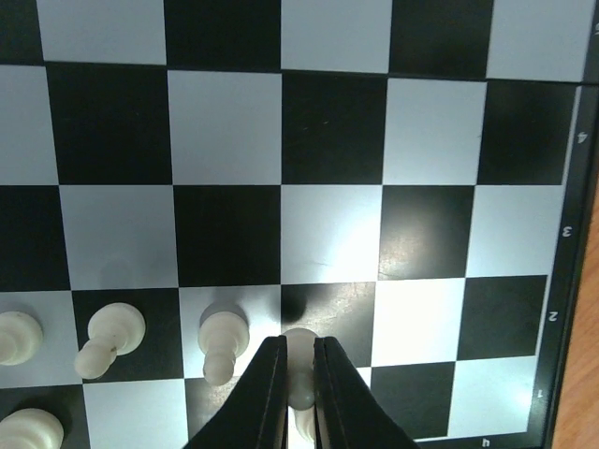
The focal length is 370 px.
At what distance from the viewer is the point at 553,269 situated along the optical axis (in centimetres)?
12.8

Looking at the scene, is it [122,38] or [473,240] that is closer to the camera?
[122,38]

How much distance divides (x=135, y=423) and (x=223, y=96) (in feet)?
0.356

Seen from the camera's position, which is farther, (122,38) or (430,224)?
(430,224)

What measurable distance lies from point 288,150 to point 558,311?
11.4 centimetres

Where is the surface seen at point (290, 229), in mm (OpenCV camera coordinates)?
(-2, 1, 113)

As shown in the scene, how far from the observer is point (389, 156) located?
0.112 meters

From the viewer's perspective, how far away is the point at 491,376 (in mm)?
134

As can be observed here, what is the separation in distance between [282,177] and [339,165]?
18mm

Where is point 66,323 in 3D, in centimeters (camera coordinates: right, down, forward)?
(-7.0, 3.0, 11.1)

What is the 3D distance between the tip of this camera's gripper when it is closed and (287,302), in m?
0.025

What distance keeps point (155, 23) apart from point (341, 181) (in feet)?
0.220

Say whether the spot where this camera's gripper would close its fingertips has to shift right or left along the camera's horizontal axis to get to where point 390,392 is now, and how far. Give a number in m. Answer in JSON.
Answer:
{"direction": "right", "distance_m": 0.032}

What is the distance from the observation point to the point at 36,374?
11.3 centimetres

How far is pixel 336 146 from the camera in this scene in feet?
0.360

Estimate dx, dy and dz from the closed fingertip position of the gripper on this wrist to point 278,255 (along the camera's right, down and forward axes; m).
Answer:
(-0.007, -0.025, 0.019)

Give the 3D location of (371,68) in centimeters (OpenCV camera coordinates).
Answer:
(2.2, -4.6, 10.6)

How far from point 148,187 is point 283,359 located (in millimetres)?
62

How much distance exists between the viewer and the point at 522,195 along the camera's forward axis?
4.75 inches

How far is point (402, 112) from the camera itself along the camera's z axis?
0.361 ft

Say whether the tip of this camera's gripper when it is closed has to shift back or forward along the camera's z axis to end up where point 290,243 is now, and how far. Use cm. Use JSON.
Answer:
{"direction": "forward", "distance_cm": 1.9}

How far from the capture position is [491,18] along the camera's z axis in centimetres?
10.8

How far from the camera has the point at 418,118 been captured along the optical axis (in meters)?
0.111

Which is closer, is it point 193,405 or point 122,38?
point 122,38

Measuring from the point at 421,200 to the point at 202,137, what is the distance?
2.75 inches
